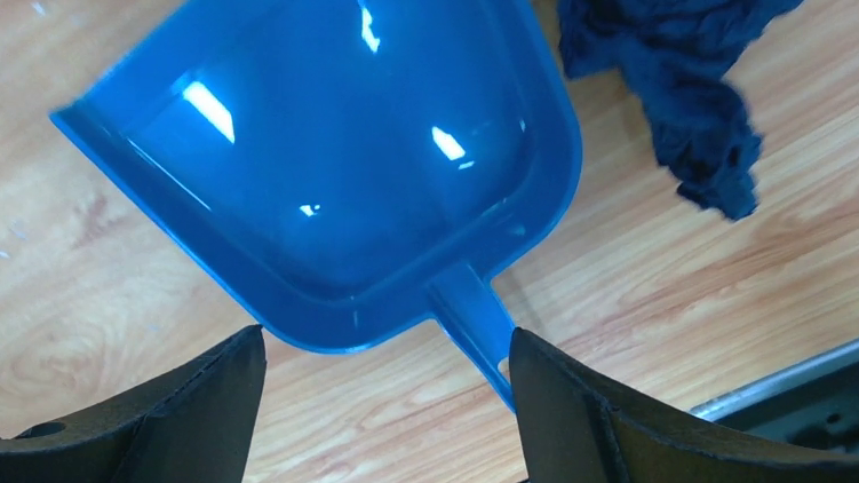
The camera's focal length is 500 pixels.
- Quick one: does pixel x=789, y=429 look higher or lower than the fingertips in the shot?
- In the shot, pixel x=789, y=429 appears lower than the fingertips.
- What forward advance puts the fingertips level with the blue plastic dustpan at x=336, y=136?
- That'd be 5.2cm.
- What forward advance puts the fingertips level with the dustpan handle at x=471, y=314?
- That'd be 1.6cm.
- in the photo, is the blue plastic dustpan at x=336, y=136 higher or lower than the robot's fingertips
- In the photo, the blue plastic dustpan at x=336, y=136 appears higher than the robot's fingertips.
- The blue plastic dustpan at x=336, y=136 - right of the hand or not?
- Nope
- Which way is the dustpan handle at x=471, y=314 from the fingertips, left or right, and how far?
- It comes to 2.9cm to the right.
